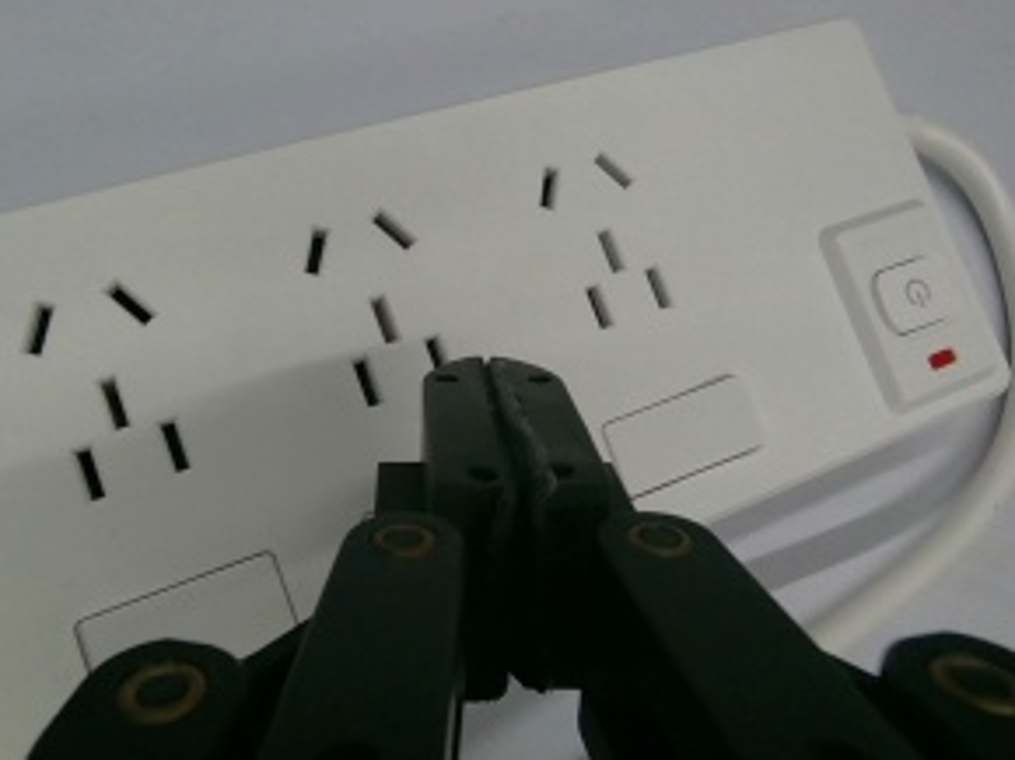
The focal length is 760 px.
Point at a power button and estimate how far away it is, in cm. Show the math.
Location: (915, 302)
Edges: (898, 264), (928, 323)
Span in the image = sqrt((928 - 898)**2 + (323 - 264)**2) = 66 px
Real span ~ 1.3 cm
Depth = focal length * real span / span in the image = 760 * 1.3 / 66 = 15.0 cm
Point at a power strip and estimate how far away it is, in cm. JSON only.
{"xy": [71, 397], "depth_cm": 11.4}
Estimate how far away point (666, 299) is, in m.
0.139
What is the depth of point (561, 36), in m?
0.173
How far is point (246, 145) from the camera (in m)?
0.153
